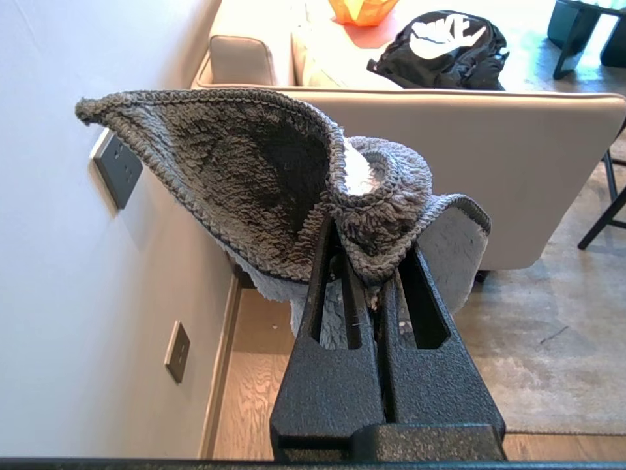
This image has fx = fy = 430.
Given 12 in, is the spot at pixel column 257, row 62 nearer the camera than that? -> no
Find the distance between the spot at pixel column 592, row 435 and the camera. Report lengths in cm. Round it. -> 101 cm
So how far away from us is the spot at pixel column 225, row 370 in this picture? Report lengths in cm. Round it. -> 111 cm
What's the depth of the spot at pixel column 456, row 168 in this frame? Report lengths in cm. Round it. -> 89 cm
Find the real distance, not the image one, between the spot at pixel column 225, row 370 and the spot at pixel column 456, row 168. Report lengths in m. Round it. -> 0.75 m
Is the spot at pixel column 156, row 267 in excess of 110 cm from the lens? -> no
